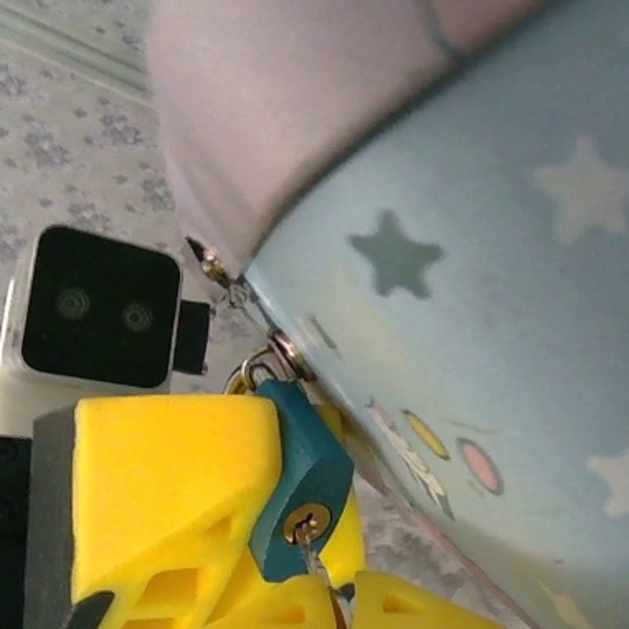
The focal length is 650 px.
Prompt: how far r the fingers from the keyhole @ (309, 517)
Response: I estimate 15 millimetres.

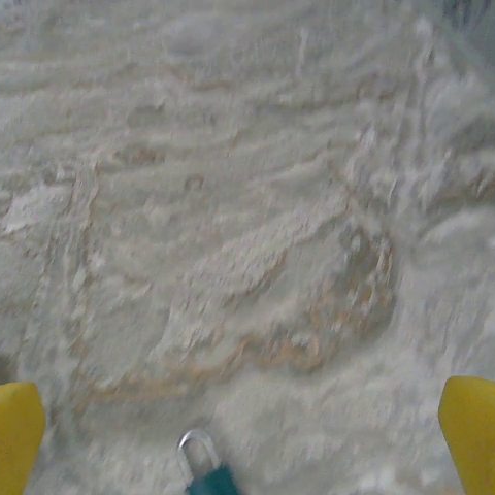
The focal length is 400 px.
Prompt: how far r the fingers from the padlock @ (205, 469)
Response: I estimate 154 millimetres.

